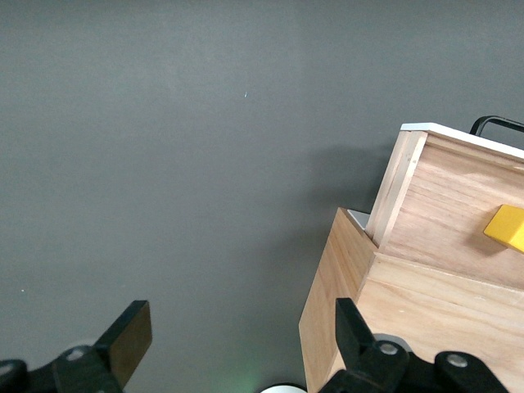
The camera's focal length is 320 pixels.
pointing at the handle: required horizontal and vertical move
1) right 27.8 centimeters, then up 13.9 centimeters
2) left 27.8 centimeters, then up 13.9 centimeters
3) left 27.8 centimeters, then down 13.9 centimeters
4) right 27.8 centimeters, then down 13.9 centimeters
Answer: 1
The matte yellow block: still ahead of the fingertips after they advance 40 centimeters in the direction they face?
1) Yes
2) No
Answer: 2
In the tool frame, what's the up-or-down component of the offset to the matte yellow block from the tool axis?
Answer: up 0.4 centimeters
What's the range from the camera to the handle?
1) 38.5 centimeters
2) 72.0 centimeters
3) 134.8 centimeters
4) 252.4 centimeters
Answer: 1
Relative to the TCP, is the matte yellow block off to the right?
1) Yes
2) No
Answer: 1
